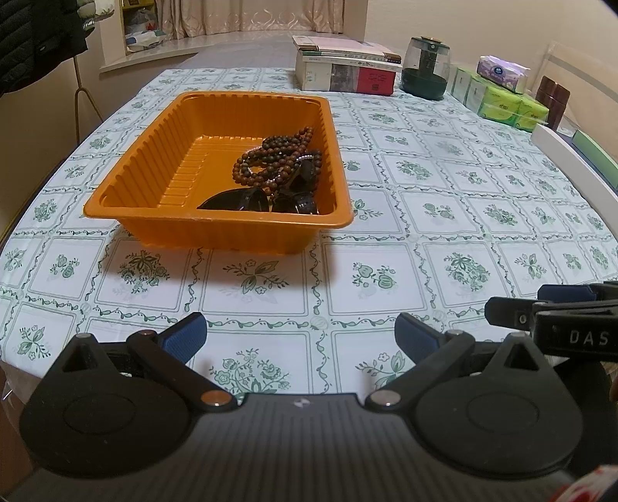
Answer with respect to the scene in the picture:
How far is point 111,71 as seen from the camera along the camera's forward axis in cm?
111.1

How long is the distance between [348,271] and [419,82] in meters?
0.62

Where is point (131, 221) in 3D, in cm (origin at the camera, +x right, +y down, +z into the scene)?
(-14.3, -2.3, 20.1)

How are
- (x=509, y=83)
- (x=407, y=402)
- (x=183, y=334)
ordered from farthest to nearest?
(x=509, y=83) → (x=183, y=334) → (x=407, y=402)

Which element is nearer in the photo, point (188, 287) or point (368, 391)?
point (368, 391)

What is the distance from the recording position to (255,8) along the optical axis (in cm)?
150.2

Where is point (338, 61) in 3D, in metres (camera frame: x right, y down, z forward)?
(0.067, -0.412, 0.527)

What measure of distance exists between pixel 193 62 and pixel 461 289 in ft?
3.13

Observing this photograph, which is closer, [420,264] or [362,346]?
[362,346]

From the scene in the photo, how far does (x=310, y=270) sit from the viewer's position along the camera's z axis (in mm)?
242

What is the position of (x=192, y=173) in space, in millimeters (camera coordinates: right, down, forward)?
(-141, -93, 319)

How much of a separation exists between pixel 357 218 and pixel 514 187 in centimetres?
30.2

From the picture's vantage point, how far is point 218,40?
4.268ft

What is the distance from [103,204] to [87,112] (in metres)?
1.70

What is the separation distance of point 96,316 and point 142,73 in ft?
5.31

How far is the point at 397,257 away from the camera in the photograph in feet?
0.85

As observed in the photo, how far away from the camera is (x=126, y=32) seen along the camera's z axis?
1.22m

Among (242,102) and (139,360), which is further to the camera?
(242,102)

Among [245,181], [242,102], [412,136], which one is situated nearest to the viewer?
[245,181]

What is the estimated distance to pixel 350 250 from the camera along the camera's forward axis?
25.9 centimetres

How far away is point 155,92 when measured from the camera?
0.53 metres

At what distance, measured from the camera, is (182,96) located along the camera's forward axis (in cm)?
33.0

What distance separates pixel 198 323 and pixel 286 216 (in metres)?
0.10
